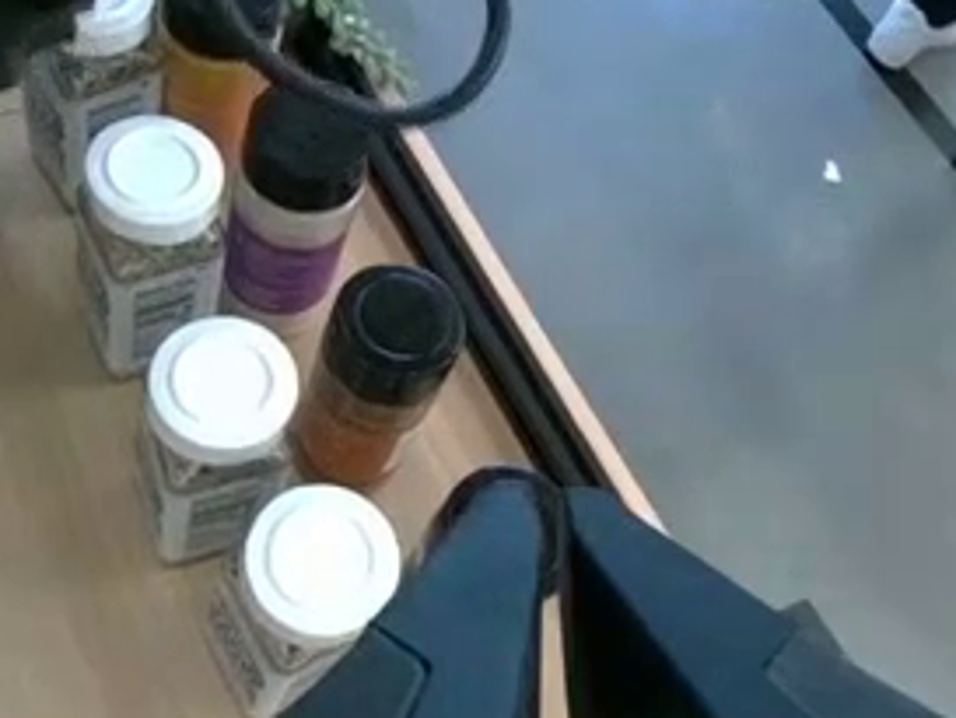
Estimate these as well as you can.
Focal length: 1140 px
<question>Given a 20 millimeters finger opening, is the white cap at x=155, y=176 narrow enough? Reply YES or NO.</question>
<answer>NO</answer>
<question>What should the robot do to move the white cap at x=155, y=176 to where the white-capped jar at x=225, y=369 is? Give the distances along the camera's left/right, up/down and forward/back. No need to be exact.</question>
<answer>Right by 28 millimeters, down by 62 millimeters, back by 28 millimeters</answer>
